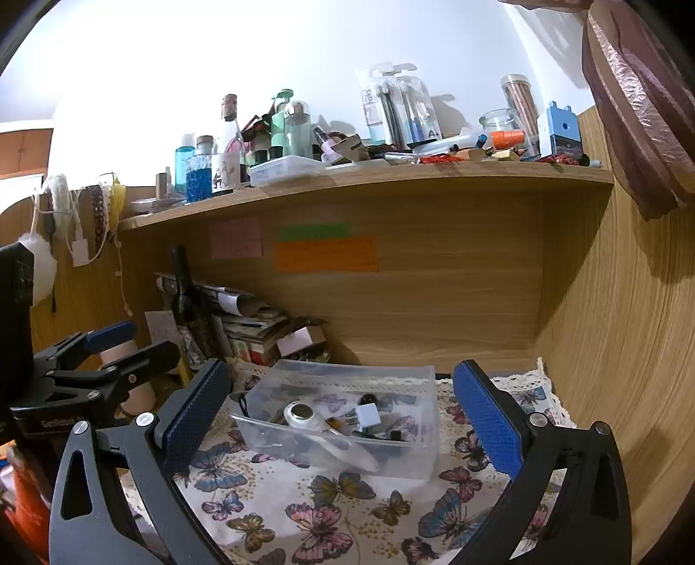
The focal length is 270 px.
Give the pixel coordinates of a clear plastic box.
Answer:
(417, 461)

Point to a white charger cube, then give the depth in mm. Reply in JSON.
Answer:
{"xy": [369, 414], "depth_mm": 345}

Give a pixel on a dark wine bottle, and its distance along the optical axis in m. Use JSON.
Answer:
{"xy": [187, 304], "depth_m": 0.407}

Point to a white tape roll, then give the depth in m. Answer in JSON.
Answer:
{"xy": [300, 413], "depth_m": 0.339}

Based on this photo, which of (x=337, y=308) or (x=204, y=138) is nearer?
(x=204, y=138)

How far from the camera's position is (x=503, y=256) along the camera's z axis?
0.407 m

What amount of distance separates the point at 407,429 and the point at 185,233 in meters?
0.643

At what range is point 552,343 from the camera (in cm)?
33.3

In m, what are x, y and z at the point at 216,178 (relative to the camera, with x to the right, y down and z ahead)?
(-0.171, -0.151, 0.321)

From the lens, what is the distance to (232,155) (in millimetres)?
317

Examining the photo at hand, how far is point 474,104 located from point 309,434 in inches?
22.88

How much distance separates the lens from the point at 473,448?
27.8cm

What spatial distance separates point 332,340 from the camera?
1.793 feet

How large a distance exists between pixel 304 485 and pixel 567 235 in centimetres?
49.6

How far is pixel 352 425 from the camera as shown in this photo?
0.367 metres

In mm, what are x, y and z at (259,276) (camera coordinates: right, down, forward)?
(-175, -24, 559)

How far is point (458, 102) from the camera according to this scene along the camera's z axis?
1.214 feet

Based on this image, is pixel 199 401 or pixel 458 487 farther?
pixel 458 487

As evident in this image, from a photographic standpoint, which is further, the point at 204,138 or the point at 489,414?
the point at 204,138

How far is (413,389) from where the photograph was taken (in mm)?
429

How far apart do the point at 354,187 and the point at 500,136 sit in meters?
0.175

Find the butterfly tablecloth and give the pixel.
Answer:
(330, 522)
